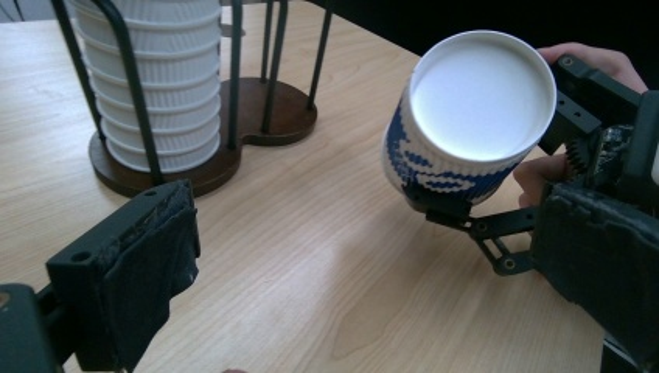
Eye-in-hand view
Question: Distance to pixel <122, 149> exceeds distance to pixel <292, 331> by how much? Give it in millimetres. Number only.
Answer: 37

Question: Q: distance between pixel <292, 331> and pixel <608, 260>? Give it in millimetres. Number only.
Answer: 155

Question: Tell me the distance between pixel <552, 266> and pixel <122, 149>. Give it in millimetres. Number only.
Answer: 242

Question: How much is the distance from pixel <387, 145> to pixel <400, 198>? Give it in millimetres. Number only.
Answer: 103

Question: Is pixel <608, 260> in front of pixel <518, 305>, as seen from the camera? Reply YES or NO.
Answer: YES

